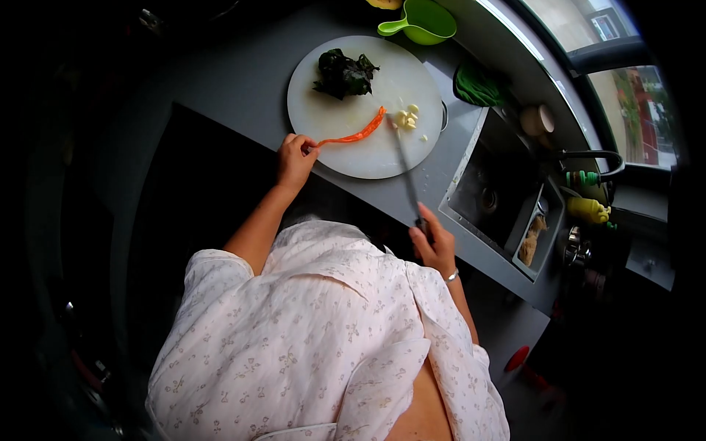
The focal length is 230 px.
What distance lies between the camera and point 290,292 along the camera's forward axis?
19.2cm

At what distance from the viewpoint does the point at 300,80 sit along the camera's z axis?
44.3 cm

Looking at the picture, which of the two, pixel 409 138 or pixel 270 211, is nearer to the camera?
pixel 270 211

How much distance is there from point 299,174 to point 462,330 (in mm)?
364

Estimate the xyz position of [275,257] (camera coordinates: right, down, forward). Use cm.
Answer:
(-11.7, 7.0, 38.0)

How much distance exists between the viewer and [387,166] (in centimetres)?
50.0

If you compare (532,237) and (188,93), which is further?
(532,237)

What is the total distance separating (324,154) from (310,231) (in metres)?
0.168

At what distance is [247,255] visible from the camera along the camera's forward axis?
13.11 inches

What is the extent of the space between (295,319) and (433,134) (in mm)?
510

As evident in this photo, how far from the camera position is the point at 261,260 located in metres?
0.366

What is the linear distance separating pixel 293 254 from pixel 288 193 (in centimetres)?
11.1

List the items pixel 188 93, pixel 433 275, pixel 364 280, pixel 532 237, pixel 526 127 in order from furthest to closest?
pixel 532 237
pixel 526 127
pixel 188 93
pixel 433 275
pixel 364 280

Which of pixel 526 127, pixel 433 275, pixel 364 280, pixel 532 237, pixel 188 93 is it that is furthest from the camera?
pixel 532 237

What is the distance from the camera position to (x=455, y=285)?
375 millimetres

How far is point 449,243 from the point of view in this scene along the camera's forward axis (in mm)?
363

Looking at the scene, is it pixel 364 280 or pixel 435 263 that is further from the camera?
pixel 435 263

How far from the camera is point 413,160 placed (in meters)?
0.508

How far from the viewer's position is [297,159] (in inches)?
16.08

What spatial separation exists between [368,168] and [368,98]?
16.1cm

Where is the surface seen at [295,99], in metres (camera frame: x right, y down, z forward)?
(-0.107, -0.264, 0.451)

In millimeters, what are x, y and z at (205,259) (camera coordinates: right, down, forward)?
(-187, 59, 265)

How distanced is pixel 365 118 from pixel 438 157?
215 mm
